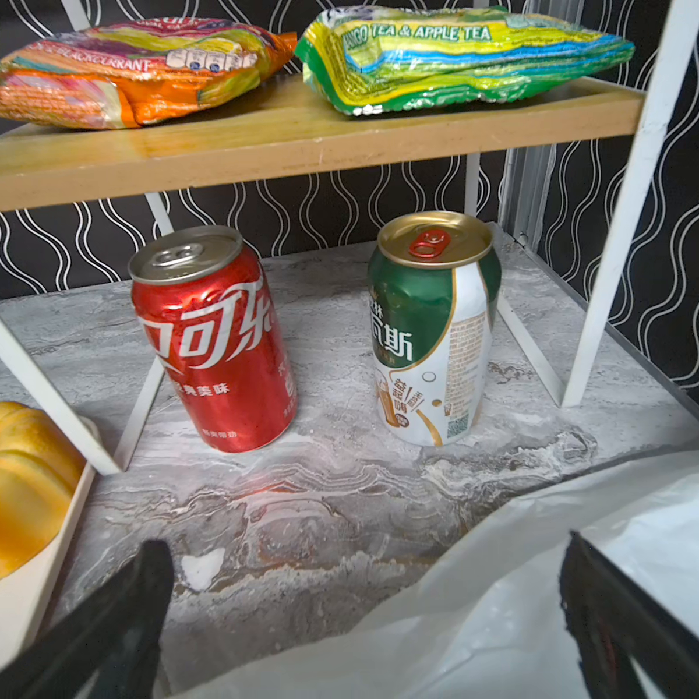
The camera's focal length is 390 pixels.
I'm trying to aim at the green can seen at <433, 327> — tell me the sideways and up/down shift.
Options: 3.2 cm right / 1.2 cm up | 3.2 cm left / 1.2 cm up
3.2 cm right / 1.2 cm up
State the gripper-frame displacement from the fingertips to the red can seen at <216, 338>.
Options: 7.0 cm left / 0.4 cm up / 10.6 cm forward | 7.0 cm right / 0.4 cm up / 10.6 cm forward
7.0 cm left / 0.4 cm up / 10.6 cm forward
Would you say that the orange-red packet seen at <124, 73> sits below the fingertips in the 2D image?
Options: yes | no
no
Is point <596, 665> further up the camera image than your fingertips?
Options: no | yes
no
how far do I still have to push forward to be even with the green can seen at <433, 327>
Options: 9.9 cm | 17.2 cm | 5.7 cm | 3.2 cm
9.9 cm
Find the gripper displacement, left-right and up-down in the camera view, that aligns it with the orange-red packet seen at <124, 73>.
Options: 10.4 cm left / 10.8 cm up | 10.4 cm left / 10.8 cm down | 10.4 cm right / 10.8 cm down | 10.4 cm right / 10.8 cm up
10.4 cm left / 10.8 cm up
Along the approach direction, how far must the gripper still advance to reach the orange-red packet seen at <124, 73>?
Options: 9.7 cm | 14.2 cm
14.2 cm
